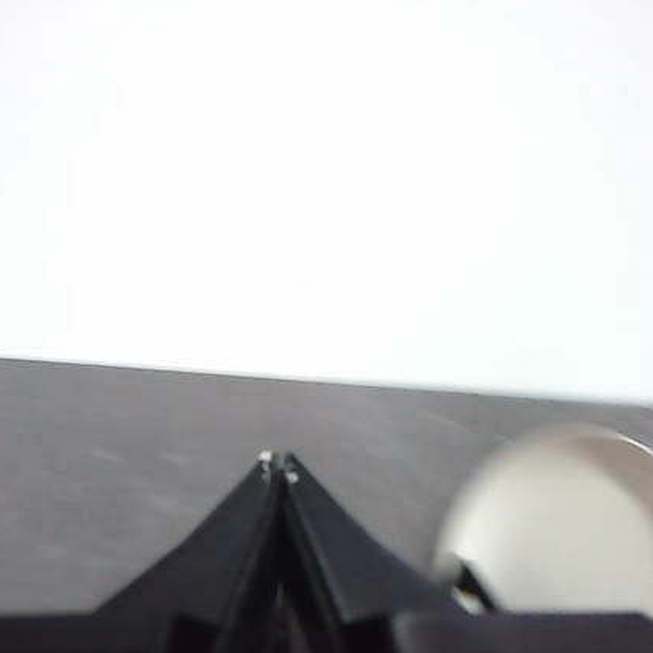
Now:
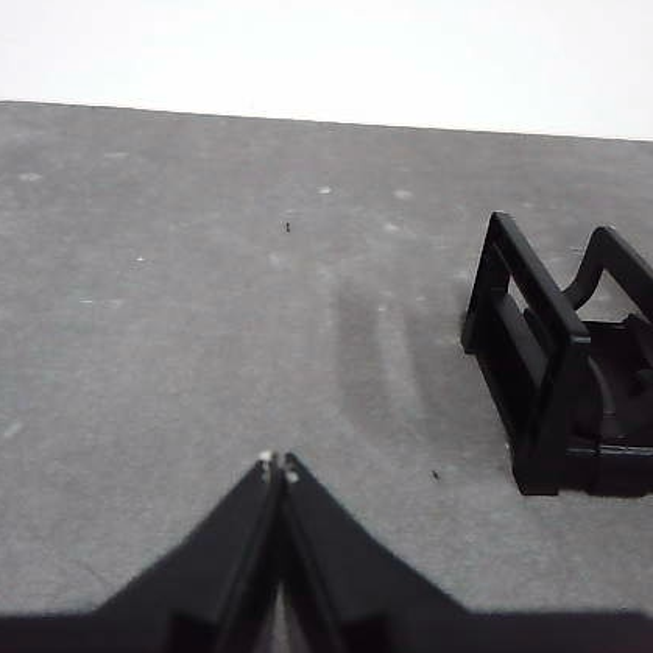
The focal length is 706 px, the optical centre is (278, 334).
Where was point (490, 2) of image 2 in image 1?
[246, 275]
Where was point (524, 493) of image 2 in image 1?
out of view
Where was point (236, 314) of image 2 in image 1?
out of view
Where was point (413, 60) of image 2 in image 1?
[186, 315]
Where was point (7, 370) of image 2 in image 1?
out of view
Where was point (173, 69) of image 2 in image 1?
out of view
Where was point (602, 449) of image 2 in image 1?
out of view
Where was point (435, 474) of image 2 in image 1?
out of view
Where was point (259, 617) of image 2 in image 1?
on the gripper
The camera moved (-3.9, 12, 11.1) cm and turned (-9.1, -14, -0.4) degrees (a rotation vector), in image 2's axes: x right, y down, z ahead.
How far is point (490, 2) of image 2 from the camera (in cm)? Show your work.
Match in image 1: (246, 275)
Lens distortion: small
With the camera's turn undone = (246, 275) rotated by (9.1, 14, 0.4) degrees = (423, 157)
Disparity in y = 157 - 2 = 155 px
Pixels from centre = 157 - 334 = -177 px
Depth = (focal length * move down - pixels from centre * move ahead) / disparity = (706 * 12 - (-177) * 11.1) / 155 = (8472 - (-1964.7)) / 155 = 10436.7 / 155 = 67.3 cm
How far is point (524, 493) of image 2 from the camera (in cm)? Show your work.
Match in image 1: out of view, so can't triangulate
Estimated depth: about 29.7 cm
